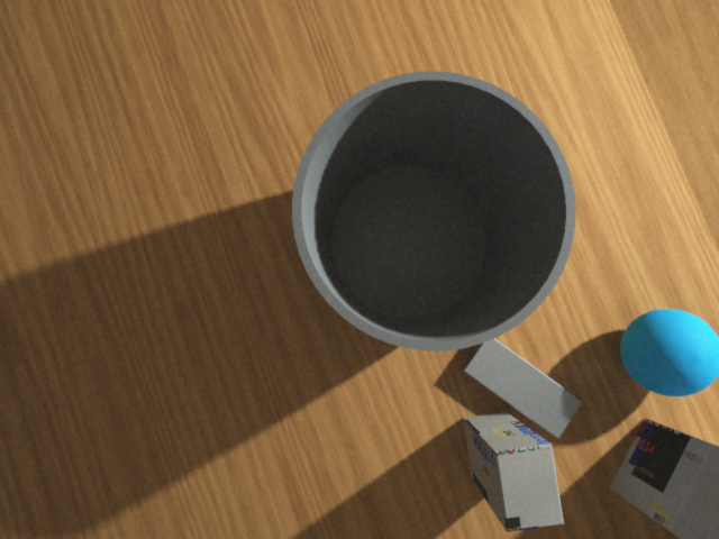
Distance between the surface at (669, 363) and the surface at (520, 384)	8.9 centimeters
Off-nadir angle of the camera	4°
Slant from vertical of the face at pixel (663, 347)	51°
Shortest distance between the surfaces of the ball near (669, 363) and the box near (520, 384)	3.5 centimeters
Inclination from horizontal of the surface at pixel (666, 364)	37°
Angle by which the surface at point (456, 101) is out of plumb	1°
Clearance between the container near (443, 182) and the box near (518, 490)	6.4 centimeters
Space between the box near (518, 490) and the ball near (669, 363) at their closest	8.1 centimeters
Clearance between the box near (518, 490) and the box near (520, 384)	0.5 centimeters
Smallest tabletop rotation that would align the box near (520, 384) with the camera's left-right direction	36°
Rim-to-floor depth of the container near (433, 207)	11.7 centimeters
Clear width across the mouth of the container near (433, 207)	12.6 centimeters
